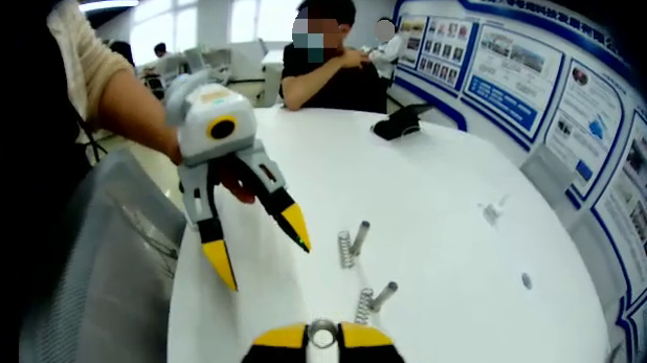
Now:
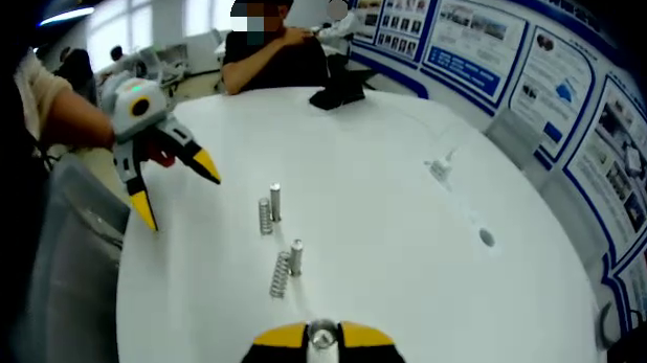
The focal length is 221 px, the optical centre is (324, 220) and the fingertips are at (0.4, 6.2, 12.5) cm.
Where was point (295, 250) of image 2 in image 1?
[389, 292]
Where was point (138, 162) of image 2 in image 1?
[212, 193]
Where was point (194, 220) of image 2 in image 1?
[263, 257]
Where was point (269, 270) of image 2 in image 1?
[349, 302]
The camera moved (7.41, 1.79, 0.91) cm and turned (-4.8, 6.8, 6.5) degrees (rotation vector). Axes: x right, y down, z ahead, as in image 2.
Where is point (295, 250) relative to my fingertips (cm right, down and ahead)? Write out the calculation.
Match in image 1: (389, 292)
Lens distortion: too large to triangulate
Estimated depth ≈ 20.5 cm
Right of the camera = (x − centre x) × depth / focal length = (295 − 324) × 20.5 / 221 = -2.7 cm
Down from the camera = (y − centre y) × depth / focal length = (250 − 220) × 20.5 / 221 = 2.8 cm
Offset = (right, down, depth) − fingertips = (-2.7, 2.8, 20.5) − (0.4, 6.2, 12.5) = (-3.1, -3.4, 8.0) cm
Is that point where the fingertips would close? no
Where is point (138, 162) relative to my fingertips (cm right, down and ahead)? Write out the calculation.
Match in image 1: (212, 193)
Lens distortion: too large to triangulate
Estimated depth ≈ 18.7 cm
Right of the camera ≈ -22.1 cm
Down from the camera ≈ -6.9 cm
Offset = (right, down, depth) − fingertips = (-22.1, -6.9, 18.7) − (0.4, 6.2, 12.5) = (-22.5, -13.1, 6.2) cm
Is that point where the fingertips would close? no
